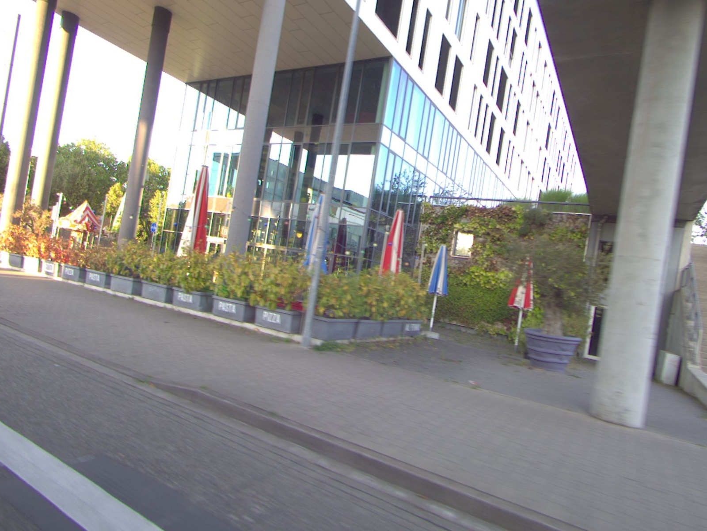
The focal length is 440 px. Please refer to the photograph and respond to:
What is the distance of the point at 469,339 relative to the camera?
1827 centimetres

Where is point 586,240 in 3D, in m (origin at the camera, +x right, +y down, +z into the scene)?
(9.96, -1.01, 18.26)

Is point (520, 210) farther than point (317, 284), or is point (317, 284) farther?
point (520, 210)

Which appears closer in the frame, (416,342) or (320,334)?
(320,334)

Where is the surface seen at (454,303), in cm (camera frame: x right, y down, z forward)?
(490, 176, 2079)

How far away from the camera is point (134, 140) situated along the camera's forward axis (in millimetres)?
17825

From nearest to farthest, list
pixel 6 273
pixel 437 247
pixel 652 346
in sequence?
pixel 652 346 → pixel 6 273 → pixel 437 247

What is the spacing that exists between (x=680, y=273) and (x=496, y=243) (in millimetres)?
7208

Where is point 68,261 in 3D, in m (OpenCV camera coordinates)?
(-8.81, -0.12, 13.95)

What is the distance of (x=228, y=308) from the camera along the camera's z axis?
9.39m

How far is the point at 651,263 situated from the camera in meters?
5.37

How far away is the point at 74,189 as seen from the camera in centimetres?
6477

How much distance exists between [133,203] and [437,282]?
12.5 m

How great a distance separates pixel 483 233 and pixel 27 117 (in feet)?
63.7

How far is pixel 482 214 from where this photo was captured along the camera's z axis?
2065 cm

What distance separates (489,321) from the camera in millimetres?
19866

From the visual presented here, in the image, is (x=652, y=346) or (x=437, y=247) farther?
(x=437, y=247)

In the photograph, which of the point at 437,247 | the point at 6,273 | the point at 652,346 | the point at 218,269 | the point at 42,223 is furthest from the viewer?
the point at 437,247

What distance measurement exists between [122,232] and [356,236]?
9.41 meters

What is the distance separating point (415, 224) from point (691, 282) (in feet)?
39.6

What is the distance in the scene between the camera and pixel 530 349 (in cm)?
987

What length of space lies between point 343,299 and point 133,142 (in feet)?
45.6

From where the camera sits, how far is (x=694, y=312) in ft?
42.2
